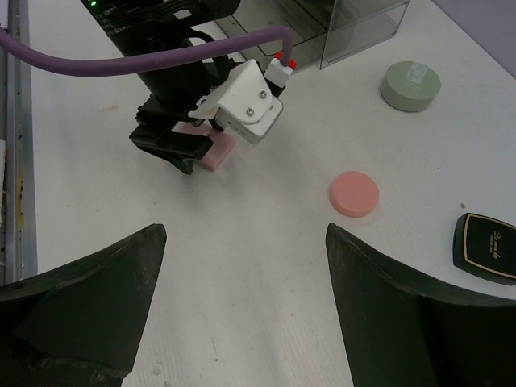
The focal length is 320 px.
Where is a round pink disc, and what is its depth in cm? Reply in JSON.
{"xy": [355, 193], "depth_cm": 36.5}
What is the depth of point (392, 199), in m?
0.379
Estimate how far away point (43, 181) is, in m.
0.385
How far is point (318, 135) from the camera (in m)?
0.424
